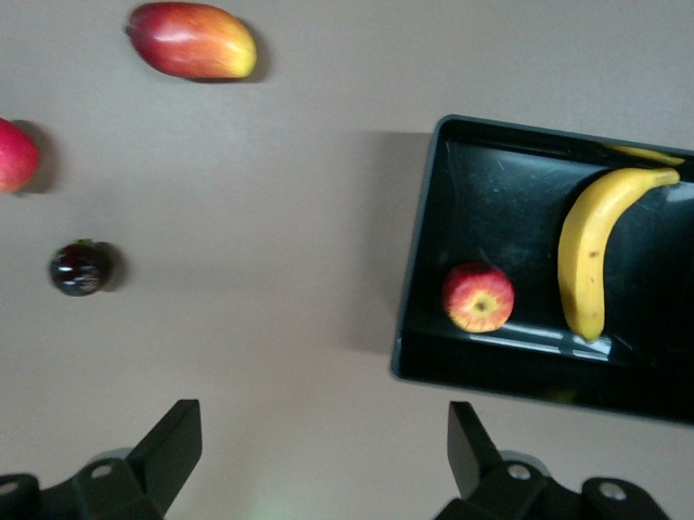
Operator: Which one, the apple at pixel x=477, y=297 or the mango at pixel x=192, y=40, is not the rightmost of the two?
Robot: the mango
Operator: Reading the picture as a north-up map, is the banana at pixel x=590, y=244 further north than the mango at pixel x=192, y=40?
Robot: no
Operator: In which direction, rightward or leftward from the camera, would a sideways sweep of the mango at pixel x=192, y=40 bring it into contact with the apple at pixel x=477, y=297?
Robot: rightward
